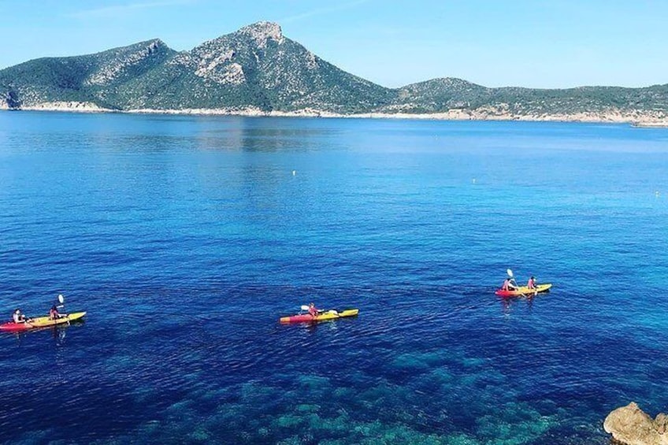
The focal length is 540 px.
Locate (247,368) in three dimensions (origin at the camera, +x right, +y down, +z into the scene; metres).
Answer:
(-8.45, 14.28, 52.72)

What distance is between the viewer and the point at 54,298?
224ft

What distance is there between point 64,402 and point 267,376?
17590 mm

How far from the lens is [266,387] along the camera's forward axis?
4947cm

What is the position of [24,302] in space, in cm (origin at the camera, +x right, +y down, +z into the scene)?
(-3821, 990, 6631)

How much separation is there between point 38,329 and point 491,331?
169 feet

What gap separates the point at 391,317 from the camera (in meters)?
65.6

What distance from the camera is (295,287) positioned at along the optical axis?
74188mm

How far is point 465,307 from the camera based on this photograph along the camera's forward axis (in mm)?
68938

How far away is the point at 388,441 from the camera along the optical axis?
138 feet

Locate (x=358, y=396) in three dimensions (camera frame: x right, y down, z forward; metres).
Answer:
(2.15, 15.55, 48.06)

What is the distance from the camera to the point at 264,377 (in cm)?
5112

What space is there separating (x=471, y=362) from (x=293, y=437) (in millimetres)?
21588

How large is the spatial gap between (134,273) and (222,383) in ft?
111

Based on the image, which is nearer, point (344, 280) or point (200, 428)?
point (200, 428)

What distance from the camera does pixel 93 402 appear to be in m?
46.4

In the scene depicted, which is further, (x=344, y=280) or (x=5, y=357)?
(x=344, y=280)

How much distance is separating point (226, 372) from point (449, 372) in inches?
855

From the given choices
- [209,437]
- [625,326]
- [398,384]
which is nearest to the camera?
[209,437]

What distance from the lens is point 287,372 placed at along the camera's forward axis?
52375 mm

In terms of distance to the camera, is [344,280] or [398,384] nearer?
[398,384]

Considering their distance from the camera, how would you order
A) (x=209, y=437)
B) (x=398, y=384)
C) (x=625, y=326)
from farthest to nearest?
1. (x=625, y=326)
2. (x=398, y=384)
3. (x=209, y=437)

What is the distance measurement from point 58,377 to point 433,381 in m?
35.1
